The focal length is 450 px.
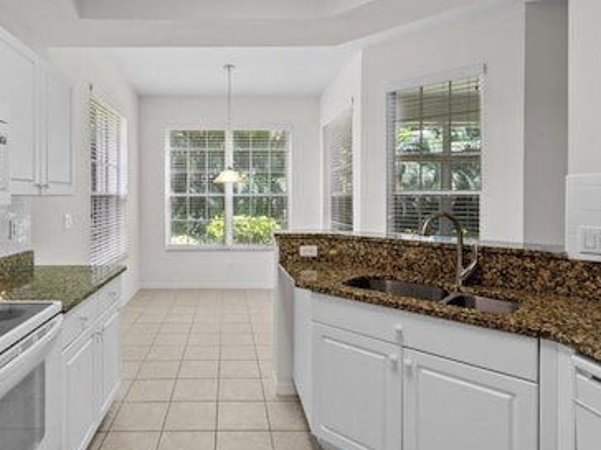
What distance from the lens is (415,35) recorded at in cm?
412

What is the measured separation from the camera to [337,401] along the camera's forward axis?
220cm

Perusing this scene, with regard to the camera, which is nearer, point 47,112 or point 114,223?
point 47,112

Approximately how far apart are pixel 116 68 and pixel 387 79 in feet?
9.49

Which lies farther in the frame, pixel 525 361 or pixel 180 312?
pixel 180 312

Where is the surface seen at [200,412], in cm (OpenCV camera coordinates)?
(-63, 114, 271)

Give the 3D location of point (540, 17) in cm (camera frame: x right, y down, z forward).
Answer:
(172, -155, 362)

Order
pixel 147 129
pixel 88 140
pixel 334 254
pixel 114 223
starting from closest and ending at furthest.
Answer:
1. pixel 334 254
2. pixel 88 140
3. pixel 114 223
4. pixel 147 129

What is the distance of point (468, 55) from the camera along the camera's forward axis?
12.7 ft

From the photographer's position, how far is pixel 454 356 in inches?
72.2

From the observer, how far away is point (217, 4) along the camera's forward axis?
2.58m

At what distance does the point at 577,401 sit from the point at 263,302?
4.32 m

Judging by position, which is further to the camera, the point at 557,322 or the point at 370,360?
the point at 370,360

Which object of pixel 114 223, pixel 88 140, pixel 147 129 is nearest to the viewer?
pixel 88 140

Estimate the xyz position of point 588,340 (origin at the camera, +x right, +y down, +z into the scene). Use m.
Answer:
(0.86, 0.35, 1.57)

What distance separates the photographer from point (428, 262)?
2571 millimetres

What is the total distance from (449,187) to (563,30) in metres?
1.37

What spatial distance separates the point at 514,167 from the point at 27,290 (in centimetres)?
349

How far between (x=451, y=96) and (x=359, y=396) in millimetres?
2854

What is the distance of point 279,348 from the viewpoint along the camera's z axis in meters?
3.03

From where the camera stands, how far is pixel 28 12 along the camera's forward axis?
232 centimetres

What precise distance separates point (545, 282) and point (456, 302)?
378 mm

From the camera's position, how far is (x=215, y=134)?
20.8ft
